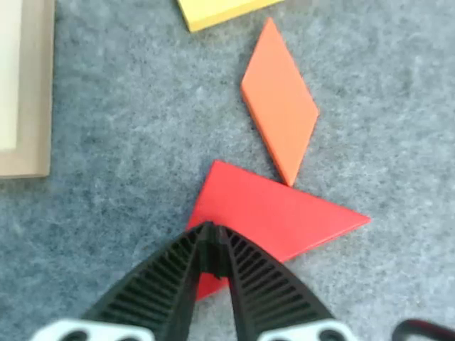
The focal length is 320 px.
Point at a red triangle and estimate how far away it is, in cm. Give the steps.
Pixel: (286, 220)
Endpoints: (200, 193), (327, 241)
Apparent size = √((327 - 200)² + (241 - 193)²) = 136 px
Actual size ≈ 5.4 cm
Distance = focal length × actual size / apparent size = 320 × 5.4 / 136 = 12.7 cm
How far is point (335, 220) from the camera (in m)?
0.128
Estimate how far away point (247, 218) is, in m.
0.129
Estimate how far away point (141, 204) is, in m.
0.137
